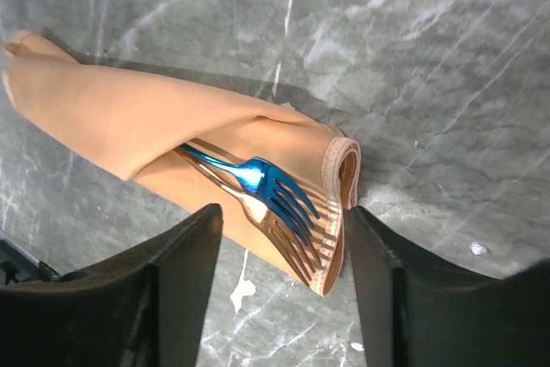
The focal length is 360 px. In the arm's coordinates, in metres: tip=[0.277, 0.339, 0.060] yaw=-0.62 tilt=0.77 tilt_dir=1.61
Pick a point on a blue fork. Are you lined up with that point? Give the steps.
Blue fork: pixel (267, 183)
Going straight down, the gripper lands at: (313, 194)
Offset right in the picture ≈ -0.025 m
Offset up in the picture ≈ 0.002 m
Picture right, in the arm's axes = (cos(yaw), sin(yaw)) = (cos(-0.62), sin(-0.62)) = (0.814, -0.581)
Picture up, in the arm's axes = (-sin(yaw), cos(yaw)) = (0.581, 0.814)
Move = offset right × picture right + offset up × picture up = -0.025 × (0.814, -0.581) + 0.002 × (0.581, 0.814) = (-0.019, 0.016) m
Goal = tip + move = (0.277, 0.339) + (-0.019, 0.016) = (0.258, 0.355) m
Distance to move = √((-0.019)² + 0.016²) = 0.025 m
Lined up (within 0.02 m)? 0.025 ≥ 0.02, so no
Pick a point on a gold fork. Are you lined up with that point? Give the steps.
Gold fork: pixel (265, 219)
Going straight down, the gripper lands at: (313, 194)
Offset right in the picture ≈ -0.029 m
Offset up in the picture ≈ -0.020 m
Picture right, in the arm's axes = (cos(yaw), sin(yaw)) = (cos(-0.62), sin(-0.62)) = (0.814, -0.581)
Picture up, in the arm's axes = (-sin(yaw), cos(yaw)) = (0.581, 0.814)
Move = offset right × picture right + offset up × picture up = -0.029 × (0.814, -0.581) + (-0.020) × (0.581, 0.814) = (-0.035, 0.001) m
Goal = tip + move = (0.277, 0.339) + (-0.035, 0.001) = (0.242, 0.340) m
Distance to move = √((-0.035)² + 0.001²) = 0.035 m
Lined up (within 0.02 m)? 0.035 ≥ 0.02, so no
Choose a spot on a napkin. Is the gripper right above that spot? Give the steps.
Napkin: pixel (122, 113)
Going straight down, the gripper lands at: (313, 194)
Offset right in the picture ≈ -0.121 m
Offset up in the picture ≈ 0.032 m
Picture right, in the arm's axes = (cos(yaw), sin(yaw)) = (cos(-0.62), sin(-0.62)) = (0.814, -0.581)
Picture up, in the arm's axes = (-sin(yaw), cos(yaw)) = (0.581, 0.814)
Move = offset right × picture right + offset up × picture up = -0.121 × (0.814, -0.581) + 0.032 × (0.581, 0.814) = (-0.080, 0.096) m
Goal = tip + move = (0.277, 0.339) + (-0.080, 0.096) = (0.197, 0.435) m
Distance to move = √((-0.080)² + 0.096²) = 0.125 m
Lined up (within 0.02 m)? 0.125 ≥ 0.02, so no
